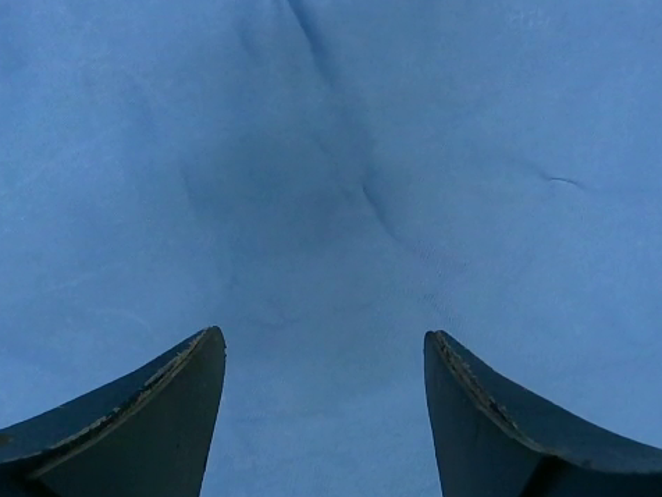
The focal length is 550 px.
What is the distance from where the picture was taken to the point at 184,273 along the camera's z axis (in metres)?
0.229

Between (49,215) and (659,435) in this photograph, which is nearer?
(49,215)

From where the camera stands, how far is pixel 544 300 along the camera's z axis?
0.793 ft

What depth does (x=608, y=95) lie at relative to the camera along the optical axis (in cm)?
22.3

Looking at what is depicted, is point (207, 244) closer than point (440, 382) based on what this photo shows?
No

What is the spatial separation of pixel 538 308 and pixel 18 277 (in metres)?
0.223

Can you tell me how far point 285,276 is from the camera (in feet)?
0.760

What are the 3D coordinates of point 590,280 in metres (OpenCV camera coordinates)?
(0.116, 0.014, 0.241)

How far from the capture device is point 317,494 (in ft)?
0.844

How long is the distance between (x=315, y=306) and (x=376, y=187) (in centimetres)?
5.7

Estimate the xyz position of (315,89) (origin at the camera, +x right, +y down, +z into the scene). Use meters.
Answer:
(-0.006, -0.061, 0.215)

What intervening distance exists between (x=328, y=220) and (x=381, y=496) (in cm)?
13.8

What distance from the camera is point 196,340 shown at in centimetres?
13.0

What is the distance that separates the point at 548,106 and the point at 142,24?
0.161m

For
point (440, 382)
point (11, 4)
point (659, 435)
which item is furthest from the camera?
point (659, 435)

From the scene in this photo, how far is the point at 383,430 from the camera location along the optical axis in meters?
0.252

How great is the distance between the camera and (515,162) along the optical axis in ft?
0.745

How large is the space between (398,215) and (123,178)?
4.38 inches

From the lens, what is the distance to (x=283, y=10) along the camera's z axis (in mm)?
208

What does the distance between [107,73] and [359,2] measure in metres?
0.098

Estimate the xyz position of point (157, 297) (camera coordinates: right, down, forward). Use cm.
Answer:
(-7.3, 2.1, 23.1)

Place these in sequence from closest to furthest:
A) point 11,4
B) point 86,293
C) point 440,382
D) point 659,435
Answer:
point 440,382
point 11,4
point 86,293
point 659,435

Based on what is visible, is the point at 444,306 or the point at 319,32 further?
the point at 444,306
